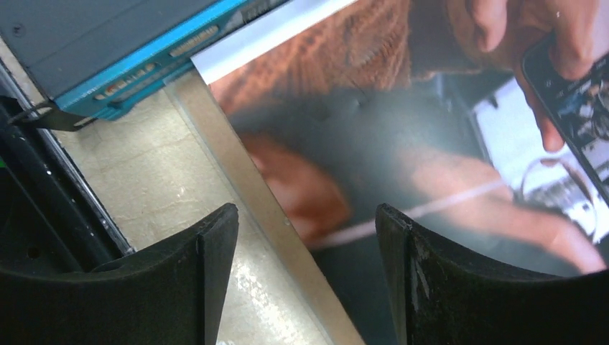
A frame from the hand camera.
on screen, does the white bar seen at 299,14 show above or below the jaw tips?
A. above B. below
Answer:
A.
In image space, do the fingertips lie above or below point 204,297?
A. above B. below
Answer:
A.
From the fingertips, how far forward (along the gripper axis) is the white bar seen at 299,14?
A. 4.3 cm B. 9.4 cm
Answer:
B.
